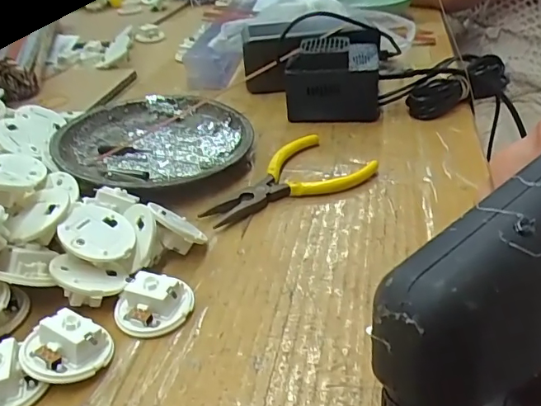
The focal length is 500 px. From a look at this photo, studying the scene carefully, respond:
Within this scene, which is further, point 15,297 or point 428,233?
point 428,233

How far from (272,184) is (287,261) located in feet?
0.218

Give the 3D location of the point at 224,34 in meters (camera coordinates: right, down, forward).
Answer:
(-0.043, -0.158, 0.466)

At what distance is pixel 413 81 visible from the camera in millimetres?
427

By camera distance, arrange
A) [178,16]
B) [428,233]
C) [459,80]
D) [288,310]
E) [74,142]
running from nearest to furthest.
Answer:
[288,310]
[428,233]
[74,142]
[459,80]
[178,16]

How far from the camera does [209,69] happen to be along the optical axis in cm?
48.7

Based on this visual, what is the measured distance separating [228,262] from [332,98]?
0.631 feet

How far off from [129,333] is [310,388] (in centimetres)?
9.0

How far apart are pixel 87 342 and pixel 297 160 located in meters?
0.201

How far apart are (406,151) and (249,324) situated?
20.0 centimetres

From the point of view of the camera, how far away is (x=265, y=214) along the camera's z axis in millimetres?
314

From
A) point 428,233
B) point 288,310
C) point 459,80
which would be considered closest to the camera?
point 288,310

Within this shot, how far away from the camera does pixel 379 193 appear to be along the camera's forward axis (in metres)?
0.329

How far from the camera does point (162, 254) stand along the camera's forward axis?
278 millimetres

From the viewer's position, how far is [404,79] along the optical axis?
42.7 centimetres

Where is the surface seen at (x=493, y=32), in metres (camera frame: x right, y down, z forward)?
(0.346, -0.264, 0.771)

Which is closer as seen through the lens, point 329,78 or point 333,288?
point 333,288

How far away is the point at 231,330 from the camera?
238 mm

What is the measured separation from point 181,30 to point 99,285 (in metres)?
0.586

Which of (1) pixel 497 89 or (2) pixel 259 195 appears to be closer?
(2) pixel 259 195

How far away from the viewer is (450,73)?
43.0 cm

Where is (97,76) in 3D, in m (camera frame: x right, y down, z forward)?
(-0.186, -0.136, 0.535)

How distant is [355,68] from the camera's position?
394mm
